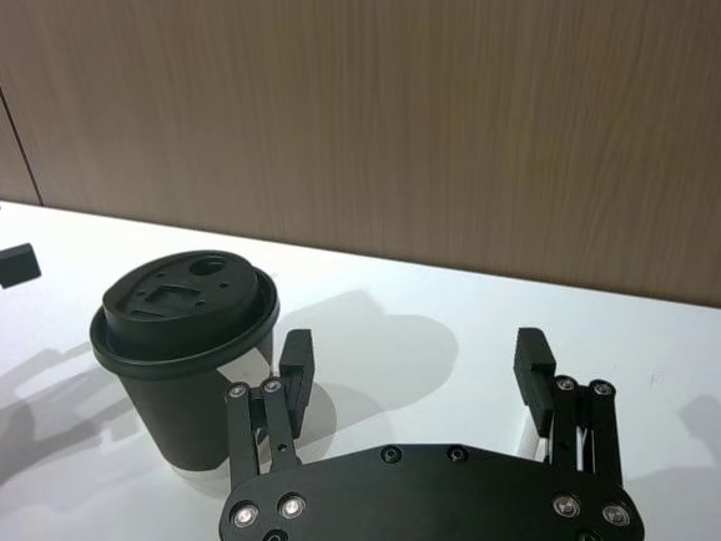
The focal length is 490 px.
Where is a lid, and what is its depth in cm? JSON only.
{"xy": [188, 311], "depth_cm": 22.3}
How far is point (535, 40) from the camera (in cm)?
34.5
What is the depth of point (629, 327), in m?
0.371
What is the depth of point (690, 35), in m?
0.314
